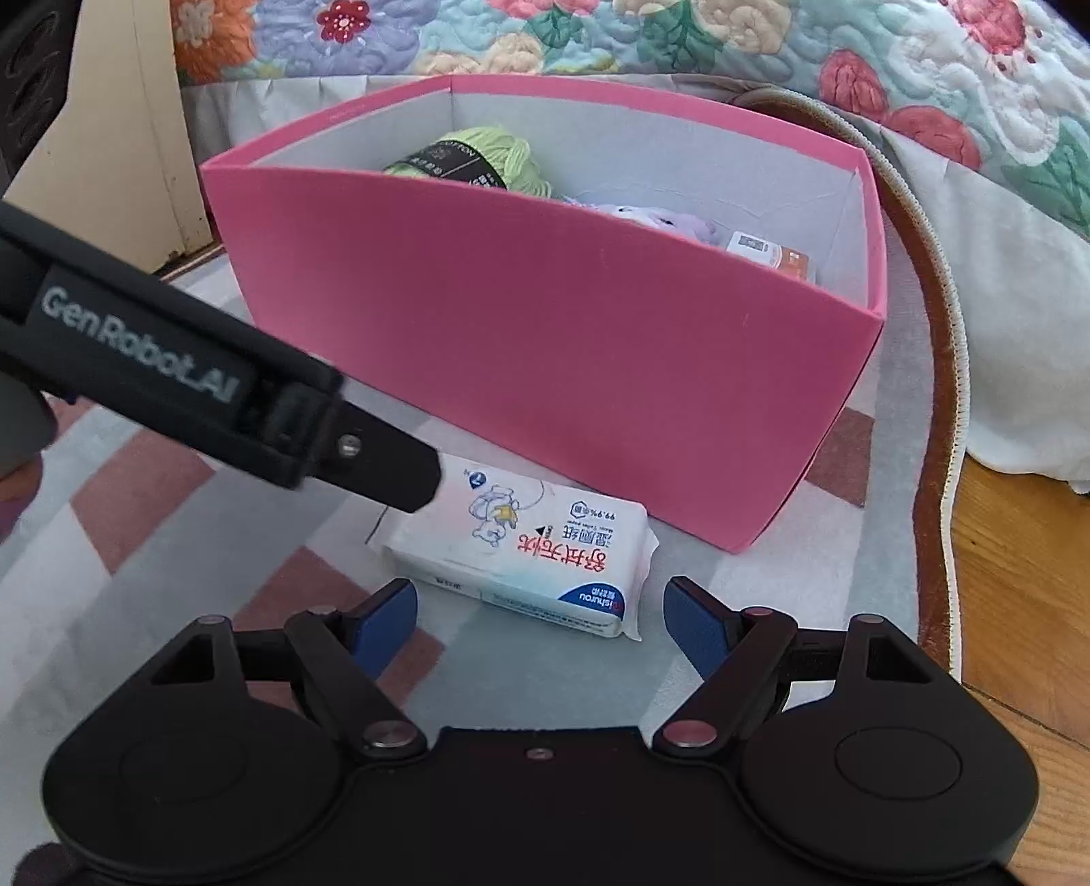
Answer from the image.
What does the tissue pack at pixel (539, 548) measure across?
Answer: 40 mm.
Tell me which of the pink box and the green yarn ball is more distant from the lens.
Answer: The green yarn ball.
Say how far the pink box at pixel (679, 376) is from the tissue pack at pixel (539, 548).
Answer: 62 mm.
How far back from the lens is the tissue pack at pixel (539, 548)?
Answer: 144 mm.
